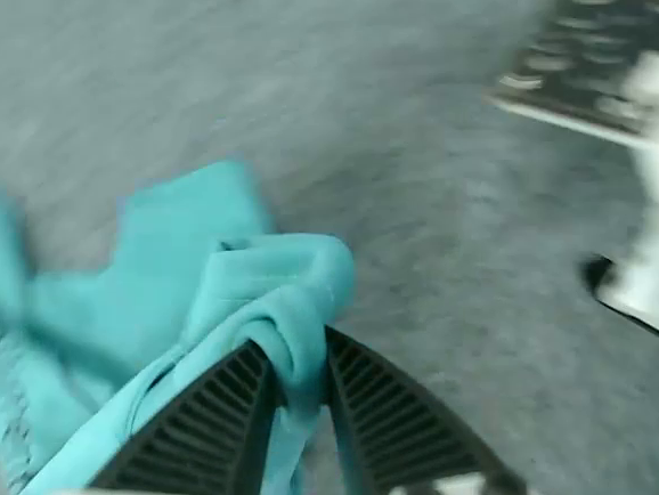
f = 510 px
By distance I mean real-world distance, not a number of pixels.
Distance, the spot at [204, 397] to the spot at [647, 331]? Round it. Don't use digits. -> Twenty-eight centimetres.
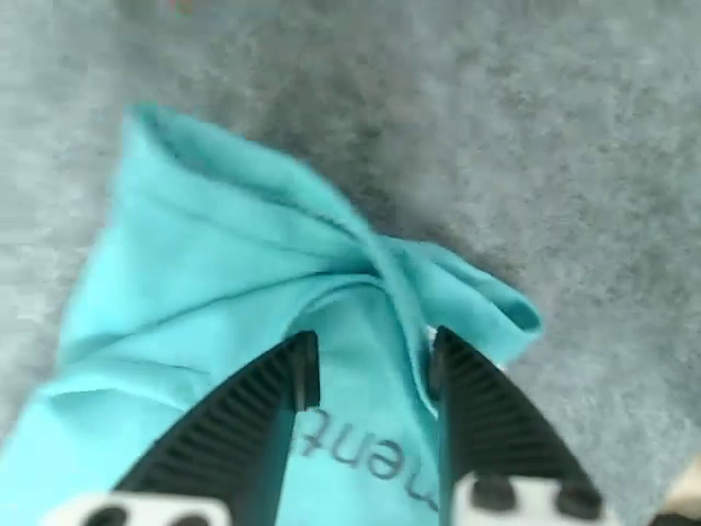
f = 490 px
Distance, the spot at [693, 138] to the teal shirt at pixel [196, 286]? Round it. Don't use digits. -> Sixteen centimetres.
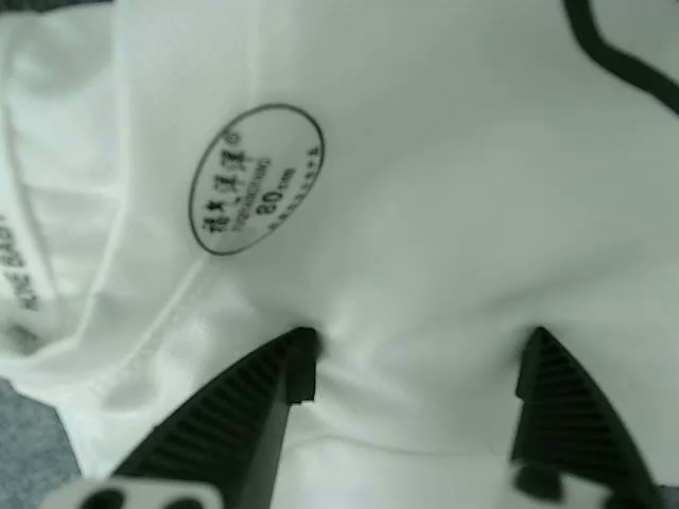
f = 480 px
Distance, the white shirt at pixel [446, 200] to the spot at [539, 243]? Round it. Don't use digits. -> Three centimetres.
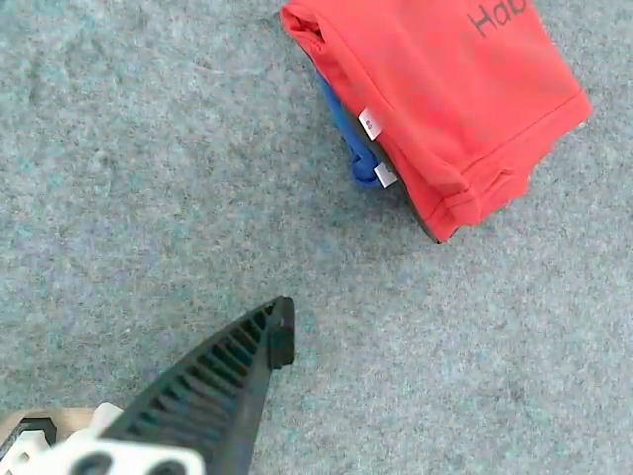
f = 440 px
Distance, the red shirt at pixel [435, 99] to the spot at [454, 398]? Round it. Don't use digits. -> Twenty-one centimetres.
